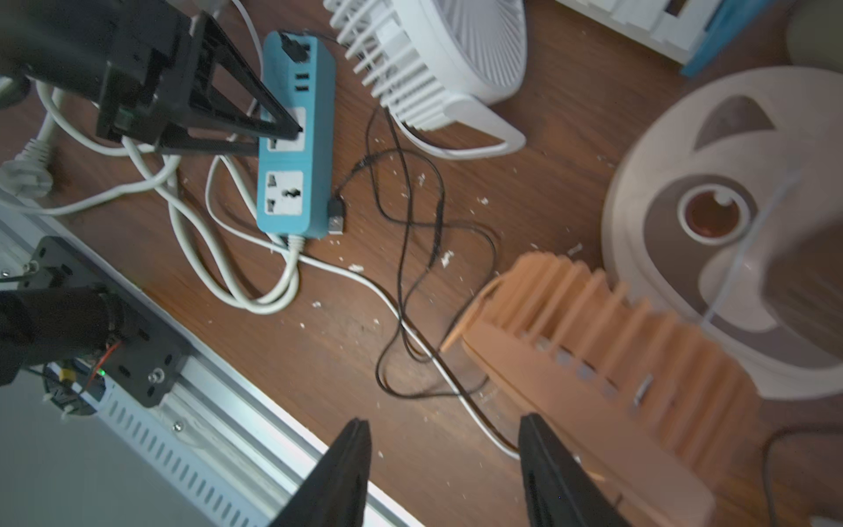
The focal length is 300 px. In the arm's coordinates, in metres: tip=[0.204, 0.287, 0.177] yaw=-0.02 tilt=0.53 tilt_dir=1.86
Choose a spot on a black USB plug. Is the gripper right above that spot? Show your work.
Black USB plug: pixel (294, 47)
Spot straight below the gripper: (467, 337)
Offset right in the picture ≈ -0.136 m
Offset up in the picture ≈ 0.221 m
Picture right, in the arm's axes = (cos(yaw), sin(yaw)) = (cos(-0.02), sin(-0.02)) = (1.000, -0.020)
Picture up, in the arm's axes = (-sin(yaw), cos(yaw)) = (0.020, 1.000)
Move = offset right × picture right + offset up × picture up = -0.136 × (1.000, -0.020) + 0.221 × (0.020, 1.000) = (-0.132, 0.224) m
Target = tip + move = (0.204, 0.287) + (-0.132, 0.224) = (0.072, 0.511) m
Distance to move = √((-0.132)² + 0.224²) = 0.260 m
Lined up (within 0.02 m)? 0.260 ≥ 0.02, so no
